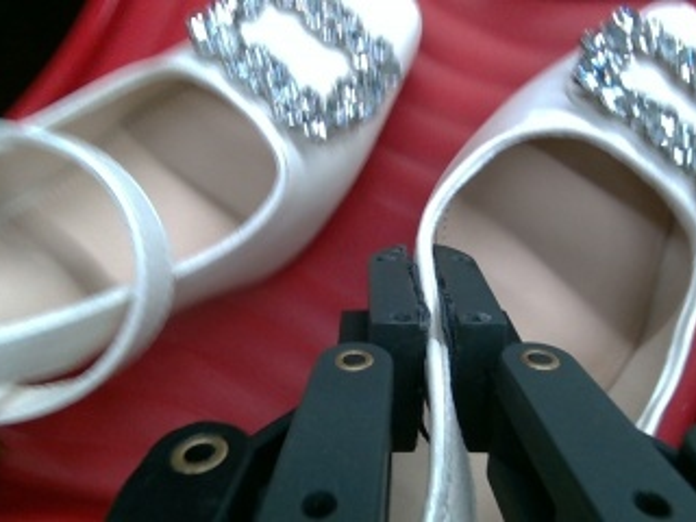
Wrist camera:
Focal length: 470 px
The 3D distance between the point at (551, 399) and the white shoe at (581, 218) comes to 9.9 centimeters.
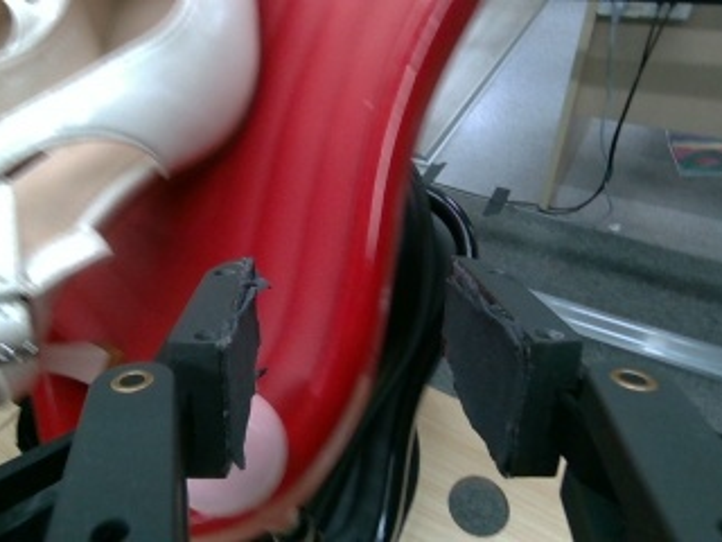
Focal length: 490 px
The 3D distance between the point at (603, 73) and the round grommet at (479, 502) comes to 120.0 centimeters.
